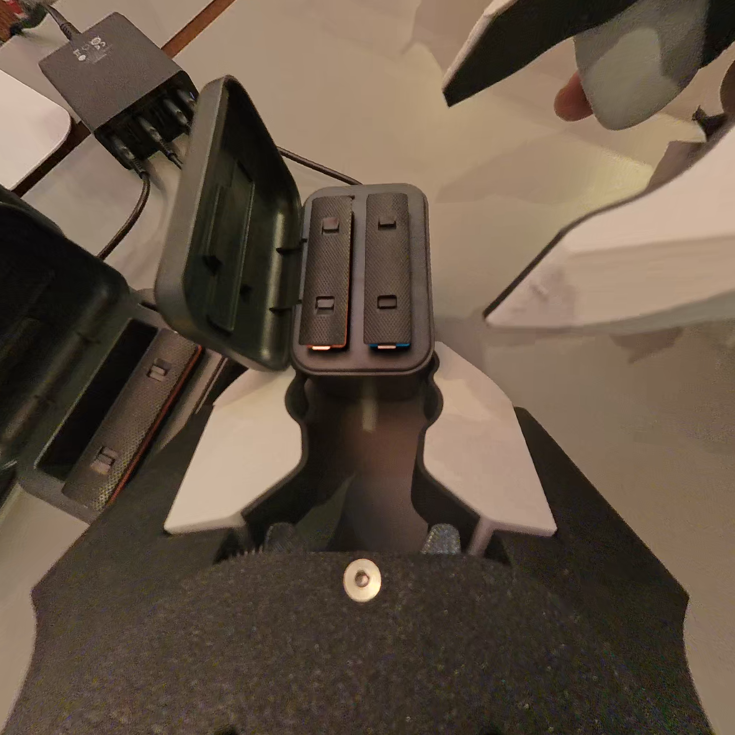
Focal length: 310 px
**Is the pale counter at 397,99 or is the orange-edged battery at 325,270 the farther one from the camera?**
pale counter

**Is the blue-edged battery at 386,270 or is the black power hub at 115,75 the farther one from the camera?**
black power hub

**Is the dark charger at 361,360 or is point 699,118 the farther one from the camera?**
point 699,118

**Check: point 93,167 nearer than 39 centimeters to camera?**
yes

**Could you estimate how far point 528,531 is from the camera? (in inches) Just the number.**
2.4

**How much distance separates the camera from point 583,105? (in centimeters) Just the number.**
10.2

